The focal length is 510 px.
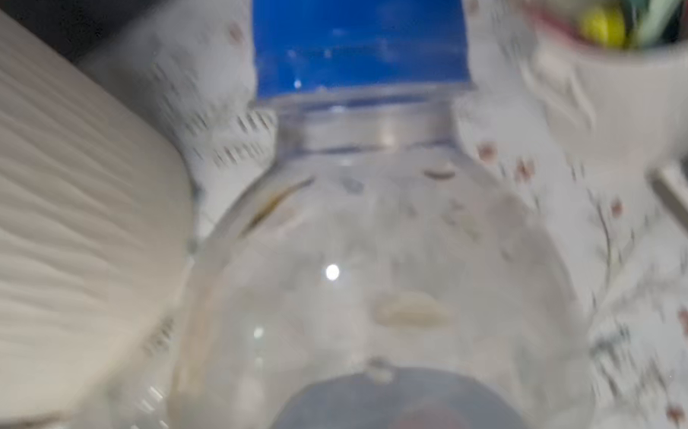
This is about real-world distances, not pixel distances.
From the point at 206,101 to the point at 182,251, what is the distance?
0.123 m

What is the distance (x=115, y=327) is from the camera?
0.347m

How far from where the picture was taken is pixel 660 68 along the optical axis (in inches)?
7.01

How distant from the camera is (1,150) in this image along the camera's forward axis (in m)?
0.263

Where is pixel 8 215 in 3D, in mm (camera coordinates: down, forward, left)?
(-1, 267, 160)

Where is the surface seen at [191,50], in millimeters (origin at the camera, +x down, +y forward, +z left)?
(-137, 459, 132)

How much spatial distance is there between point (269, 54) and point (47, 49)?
319 millimetres

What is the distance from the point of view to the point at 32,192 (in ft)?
0.907

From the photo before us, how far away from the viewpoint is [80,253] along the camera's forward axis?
306mm

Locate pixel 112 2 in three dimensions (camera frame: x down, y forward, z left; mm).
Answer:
(-201, 525, 229)

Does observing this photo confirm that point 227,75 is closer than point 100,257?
No

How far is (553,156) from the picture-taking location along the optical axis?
0.294m

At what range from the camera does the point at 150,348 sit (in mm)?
379

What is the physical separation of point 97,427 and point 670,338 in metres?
0.312

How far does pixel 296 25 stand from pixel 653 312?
0.256 metres

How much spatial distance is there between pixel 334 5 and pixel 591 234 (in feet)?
0.829

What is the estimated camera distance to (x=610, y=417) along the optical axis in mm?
246

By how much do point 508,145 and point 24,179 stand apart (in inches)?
10.40

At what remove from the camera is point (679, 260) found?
0.249 meters
